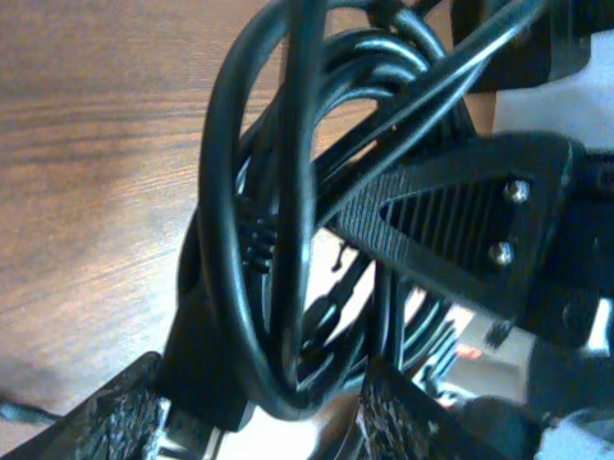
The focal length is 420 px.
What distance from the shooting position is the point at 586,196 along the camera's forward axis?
0.144 meters

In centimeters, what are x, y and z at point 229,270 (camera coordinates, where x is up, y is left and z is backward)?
(-0.8, 1.5, -7.8)

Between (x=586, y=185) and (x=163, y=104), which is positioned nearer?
(x=586, y=185)

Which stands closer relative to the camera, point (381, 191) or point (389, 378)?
point (389, 378)

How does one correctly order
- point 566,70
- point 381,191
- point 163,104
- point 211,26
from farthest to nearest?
1. point 211,26
2. point 163,104
3. point 566,70
4. point 381,191

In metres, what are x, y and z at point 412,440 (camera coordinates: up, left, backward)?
(-0.035, -0.017, -0.069)

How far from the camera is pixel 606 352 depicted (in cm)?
13.7

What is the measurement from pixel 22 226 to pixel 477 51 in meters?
0.225

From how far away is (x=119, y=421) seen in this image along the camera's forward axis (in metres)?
0.063

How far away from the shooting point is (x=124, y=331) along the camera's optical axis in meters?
0.255

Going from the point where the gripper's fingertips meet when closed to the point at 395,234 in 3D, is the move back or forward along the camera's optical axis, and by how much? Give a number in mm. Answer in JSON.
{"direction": "forward", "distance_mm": 37}

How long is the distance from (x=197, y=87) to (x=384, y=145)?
21.7 centimetres

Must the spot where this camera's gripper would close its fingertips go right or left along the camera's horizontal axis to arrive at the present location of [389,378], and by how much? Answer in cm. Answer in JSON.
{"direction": "right", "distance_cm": 2.5}

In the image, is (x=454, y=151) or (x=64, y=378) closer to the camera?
(x=454, y=151)

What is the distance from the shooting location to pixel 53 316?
22.2 cm

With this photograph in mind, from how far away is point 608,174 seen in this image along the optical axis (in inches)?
5.56

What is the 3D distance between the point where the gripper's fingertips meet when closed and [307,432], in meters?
0.345

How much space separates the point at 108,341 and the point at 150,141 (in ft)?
0.431

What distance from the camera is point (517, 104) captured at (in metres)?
0.169

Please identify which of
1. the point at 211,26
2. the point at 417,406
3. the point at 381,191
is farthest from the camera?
the point at 211,26

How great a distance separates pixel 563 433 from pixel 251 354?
40.3cm

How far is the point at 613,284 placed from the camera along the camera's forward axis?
13.6 centimetres

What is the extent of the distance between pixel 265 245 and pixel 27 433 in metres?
0.216

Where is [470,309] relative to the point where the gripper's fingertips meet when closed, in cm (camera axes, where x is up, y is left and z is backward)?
(0.7, -6.4, -5.0)

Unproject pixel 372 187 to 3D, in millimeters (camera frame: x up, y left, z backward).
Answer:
(13, -20, -128)

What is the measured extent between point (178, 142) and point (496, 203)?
217mm

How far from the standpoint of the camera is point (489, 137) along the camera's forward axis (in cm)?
13.7
